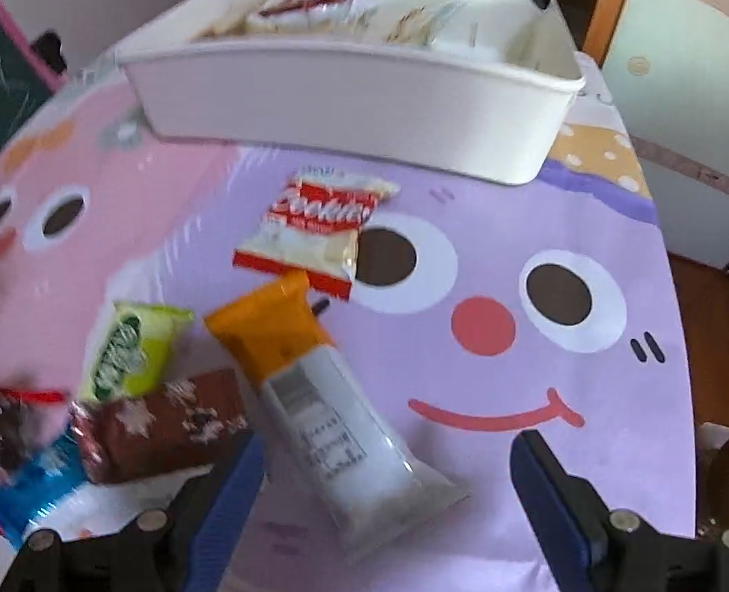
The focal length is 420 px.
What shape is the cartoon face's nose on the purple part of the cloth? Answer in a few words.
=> A round circle
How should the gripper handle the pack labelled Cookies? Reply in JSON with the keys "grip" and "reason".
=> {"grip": "light, by the edges", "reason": "the contents could crumble if squeezed"}
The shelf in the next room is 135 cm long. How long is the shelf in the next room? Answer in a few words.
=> 135 cm
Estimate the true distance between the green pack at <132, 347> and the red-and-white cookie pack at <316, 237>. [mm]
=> ~107mm
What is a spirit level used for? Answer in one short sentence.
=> It shows whether a surface is perfectly horizontal or vertical.
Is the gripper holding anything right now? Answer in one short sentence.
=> No, its jaws are open and nothing is gripped between them.
